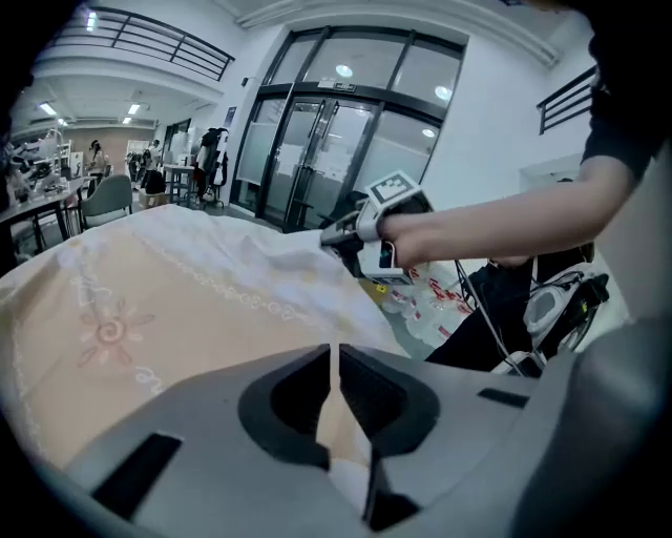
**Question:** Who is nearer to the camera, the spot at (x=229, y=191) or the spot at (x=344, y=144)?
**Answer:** The spot at (x=344, y=144).

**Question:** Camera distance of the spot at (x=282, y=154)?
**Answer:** 2.43 m.

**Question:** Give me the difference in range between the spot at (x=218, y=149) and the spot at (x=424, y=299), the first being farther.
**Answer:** 0.59 m.

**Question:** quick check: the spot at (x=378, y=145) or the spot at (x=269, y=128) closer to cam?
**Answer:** The spot at (x=378, y=145).

